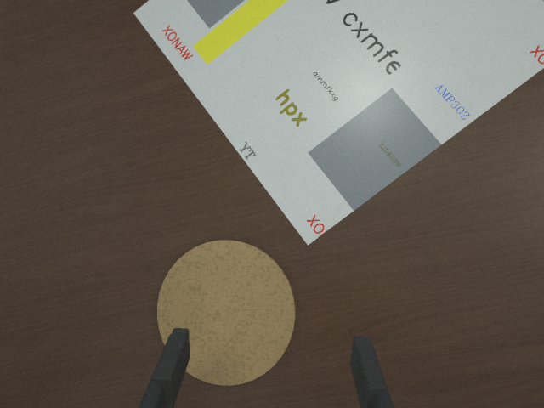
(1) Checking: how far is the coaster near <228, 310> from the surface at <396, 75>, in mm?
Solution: 185
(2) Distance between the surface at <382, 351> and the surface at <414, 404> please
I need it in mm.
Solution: 34
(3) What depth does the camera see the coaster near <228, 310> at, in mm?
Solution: 250
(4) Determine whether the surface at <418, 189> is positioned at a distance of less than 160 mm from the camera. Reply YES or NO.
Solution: NO
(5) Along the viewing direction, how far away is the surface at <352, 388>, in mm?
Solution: 237
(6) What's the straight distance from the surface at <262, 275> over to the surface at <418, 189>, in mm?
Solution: 111
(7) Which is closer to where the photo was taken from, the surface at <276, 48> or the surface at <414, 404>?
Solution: surface at <414, 404>
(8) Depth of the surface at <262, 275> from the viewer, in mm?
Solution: 249
